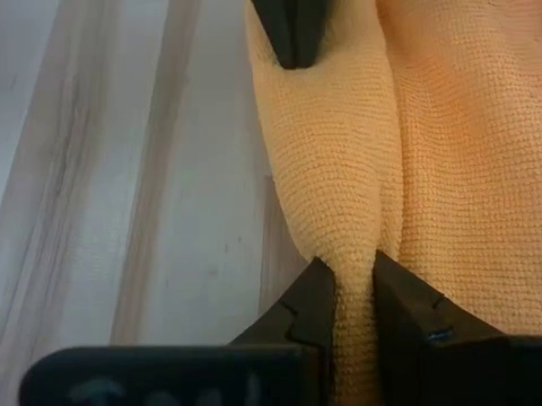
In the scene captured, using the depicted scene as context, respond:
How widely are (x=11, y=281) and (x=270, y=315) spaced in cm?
8.1

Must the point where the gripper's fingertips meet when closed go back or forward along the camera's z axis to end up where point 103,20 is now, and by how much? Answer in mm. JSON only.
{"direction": "forward", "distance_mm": 22}

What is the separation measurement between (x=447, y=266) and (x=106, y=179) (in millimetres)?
104

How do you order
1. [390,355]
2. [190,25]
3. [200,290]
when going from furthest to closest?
[190,25], [200,290], [390,355]

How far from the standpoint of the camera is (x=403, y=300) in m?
0.07

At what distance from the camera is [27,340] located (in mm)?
103

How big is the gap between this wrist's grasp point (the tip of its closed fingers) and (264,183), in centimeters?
3.4

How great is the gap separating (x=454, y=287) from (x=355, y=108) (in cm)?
5.8

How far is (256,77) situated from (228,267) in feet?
0.19

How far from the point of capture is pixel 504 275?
0.10 metres

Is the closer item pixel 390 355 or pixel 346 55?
pixel 390 355

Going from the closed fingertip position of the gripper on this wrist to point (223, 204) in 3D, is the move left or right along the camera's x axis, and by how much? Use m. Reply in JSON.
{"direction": "left", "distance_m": 0.035}

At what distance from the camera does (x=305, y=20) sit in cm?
11.0

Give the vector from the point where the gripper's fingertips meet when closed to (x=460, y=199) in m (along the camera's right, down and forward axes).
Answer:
(0.037, -0.020, 0.001)

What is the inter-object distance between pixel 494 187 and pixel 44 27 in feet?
0.51

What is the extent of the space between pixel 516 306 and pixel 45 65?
6.34 inches

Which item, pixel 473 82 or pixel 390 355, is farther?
pixel 473 82

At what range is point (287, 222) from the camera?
0.330 feet

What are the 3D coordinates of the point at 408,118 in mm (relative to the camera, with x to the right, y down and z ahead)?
(46, -28, 118)

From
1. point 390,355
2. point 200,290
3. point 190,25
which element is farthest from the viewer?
point 190,25

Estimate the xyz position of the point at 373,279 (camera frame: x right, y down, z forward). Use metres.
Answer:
(0.026, 0.019, 0.090)

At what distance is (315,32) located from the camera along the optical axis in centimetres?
10.8

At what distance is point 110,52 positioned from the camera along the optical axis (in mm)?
126

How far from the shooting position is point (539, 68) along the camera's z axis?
0.380 feet

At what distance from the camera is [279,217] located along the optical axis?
0.10 metres

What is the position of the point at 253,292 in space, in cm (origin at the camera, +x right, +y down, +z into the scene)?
(-0.5, 2.5, 10.3)
